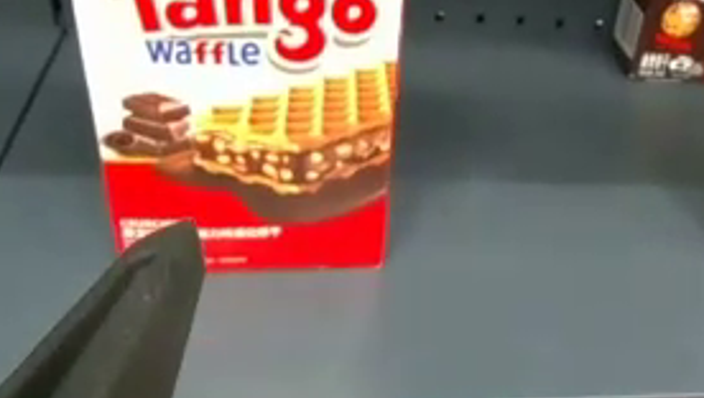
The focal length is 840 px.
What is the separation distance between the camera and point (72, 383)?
9.2cm

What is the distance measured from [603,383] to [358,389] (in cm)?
8.1

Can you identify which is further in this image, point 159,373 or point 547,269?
point 547,269

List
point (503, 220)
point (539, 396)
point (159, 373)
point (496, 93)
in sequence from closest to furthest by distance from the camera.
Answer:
point (159, 373) < point (539, 396) < point (503, 220) < point (496, 93)

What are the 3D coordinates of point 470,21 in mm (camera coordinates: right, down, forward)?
(70, -103, 489)

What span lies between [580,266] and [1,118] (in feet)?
0.841

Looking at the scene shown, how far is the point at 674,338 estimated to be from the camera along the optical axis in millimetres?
283

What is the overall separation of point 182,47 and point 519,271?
0.145 meters

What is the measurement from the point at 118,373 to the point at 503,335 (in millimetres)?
206

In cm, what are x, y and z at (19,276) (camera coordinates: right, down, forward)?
(-11.3, 2.8, 30.3)

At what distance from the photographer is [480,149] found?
1.274 feet

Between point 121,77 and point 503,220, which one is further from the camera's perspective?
point 503,220

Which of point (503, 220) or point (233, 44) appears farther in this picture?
point (503, 220)

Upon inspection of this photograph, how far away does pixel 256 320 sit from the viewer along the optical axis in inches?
11.29

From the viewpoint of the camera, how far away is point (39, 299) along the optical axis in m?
0.293

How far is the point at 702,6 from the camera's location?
43.4 centimetres

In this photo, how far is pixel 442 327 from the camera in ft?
0.938

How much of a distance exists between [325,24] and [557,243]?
0.133 m

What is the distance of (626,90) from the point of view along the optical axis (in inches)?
17.59

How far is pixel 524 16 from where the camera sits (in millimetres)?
487

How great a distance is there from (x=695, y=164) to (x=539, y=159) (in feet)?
0.254

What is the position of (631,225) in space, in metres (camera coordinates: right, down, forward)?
(0.119, 0.011, 0.342)

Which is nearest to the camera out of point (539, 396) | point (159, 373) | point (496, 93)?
point (159, 373)
